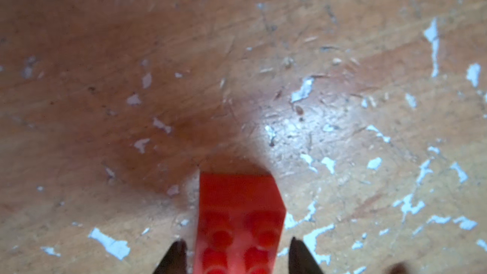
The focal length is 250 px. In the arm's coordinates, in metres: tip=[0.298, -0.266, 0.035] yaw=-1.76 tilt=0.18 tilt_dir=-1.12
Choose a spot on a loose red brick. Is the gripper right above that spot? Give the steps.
Loose red brick: pixel (238, 255)
Going straight down, the gripper lands at: (233, 252)
Error right in the image ~ 0.001 m
Error up in the image ~ 0.004 m
Image right, in the arm's axes = (cos(yaw), sin(yaw)) = (cos(-1.76), sin(-1.76)) = (-0.188, -0.982)
Image up, in the arm's axes = (-sin(yaw), cos(yaw)) = (0.982, -0.188)
Move = error right * image right + error up * image up = 0.001 * (-0.188, -0.982) + 0.004 * (0.982, -0.188) = (0.004, -0.002) m
Goal = tip + move = (0.298, -0.266) + (0.004, -0.002) = (0.302, -0.268) m
Length of the move = sqrt(0.004**2 + (-0.002)**2) = 0.004 m
Lined up (within 0.02 m)? 0.004 < 0.02, so yes
